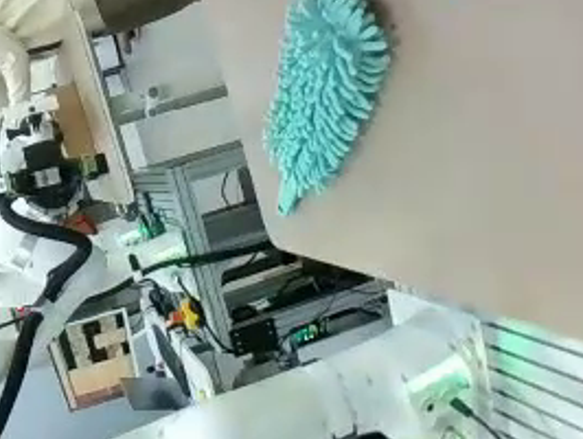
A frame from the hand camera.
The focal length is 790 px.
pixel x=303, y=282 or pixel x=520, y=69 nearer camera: Pixel x=520, y=69
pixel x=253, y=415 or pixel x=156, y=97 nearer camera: Pixel x=253, y=415
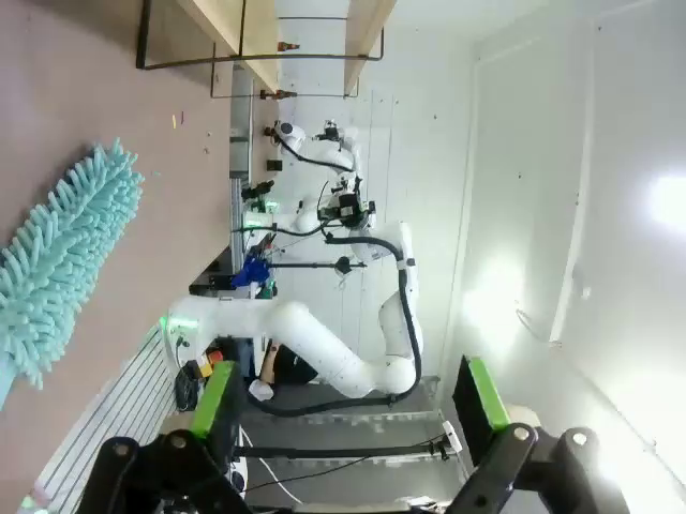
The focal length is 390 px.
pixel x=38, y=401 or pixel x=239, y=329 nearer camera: Pixel x=38, y=401
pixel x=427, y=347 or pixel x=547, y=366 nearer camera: Pixel x=547, y=366
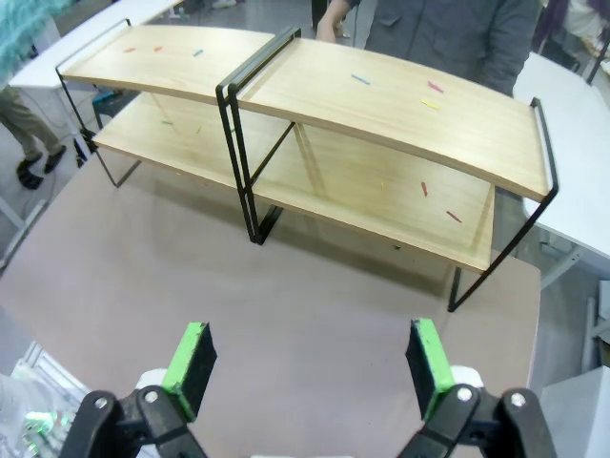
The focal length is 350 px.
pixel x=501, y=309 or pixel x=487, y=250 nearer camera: Pixel x=487, y=250
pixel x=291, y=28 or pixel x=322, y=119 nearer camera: Pixel x=322, y=119
